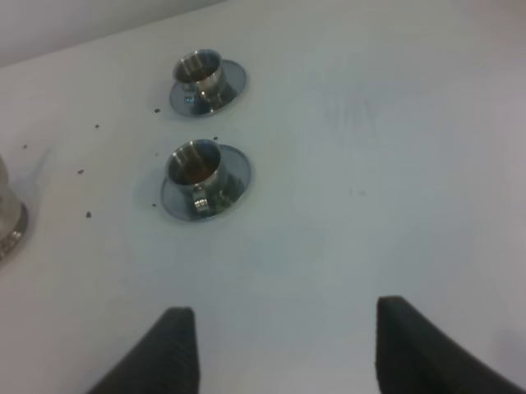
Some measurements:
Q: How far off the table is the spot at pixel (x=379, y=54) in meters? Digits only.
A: 0.000
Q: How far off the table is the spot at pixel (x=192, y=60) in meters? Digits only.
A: 0.054
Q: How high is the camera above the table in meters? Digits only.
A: 0.365
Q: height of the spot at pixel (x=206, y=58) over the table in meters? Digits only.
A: 0.051
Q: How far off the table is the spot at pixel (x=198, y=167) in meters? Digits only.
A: 0.036
